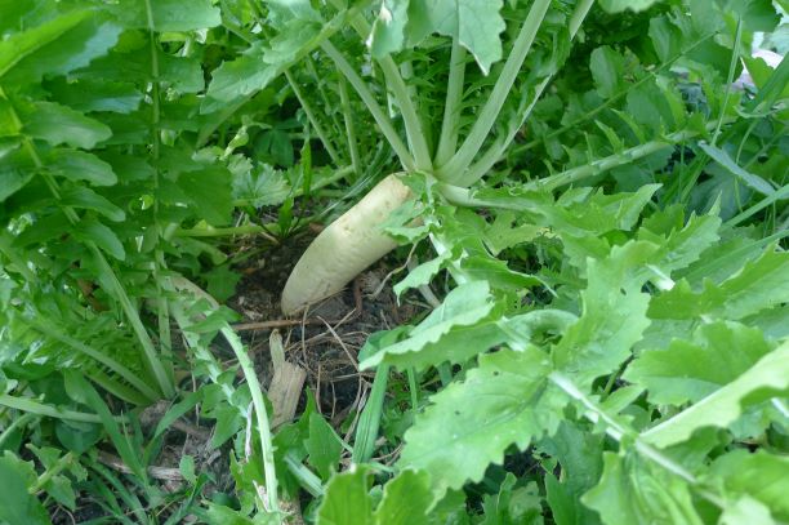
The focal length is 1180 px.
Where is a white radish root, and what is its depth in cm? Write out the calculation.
Pixel: (344, 248)
Endpoints: (284, 312), (404, 185)
Size in the image = √((404 − 284)² + (312 − 185)²) = 175 px
Physical size ≈ 17.9 cm
Depth = focal length × physical size ÷ size in the image = 1180 × 17.9 ÷ 175 = 120.7 cm
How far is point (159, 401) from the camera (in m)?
1.158
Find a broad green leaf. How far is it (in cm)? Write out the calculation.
Pixel: (484, 418)
Endpoints: (402, 467), (549, 369)
Size in the image = √((549 − 402)² + (467 − 369)²) = 177 px
Physical size ≈ 12.5 cm
Depth = focal length × physical size ÷ size in the image = 1180 × 12.5 ÷ 177 = 83.3 cm
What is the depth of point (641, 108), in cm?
119.2
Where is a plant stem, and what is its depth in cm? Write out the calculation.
Pixel: (371, 105)
Endpoints: (326, 40), (414, 168)
Size in the image = √((414 − 326)² + (168 − 40)²) = 155 px
Physical size ≈ 15.0 cm
Depth = focal length × physical size ÷ size in the image = 1180 × 15.0 ÷ 155 = 114.2 cm
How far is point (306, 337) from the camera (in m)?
1.218
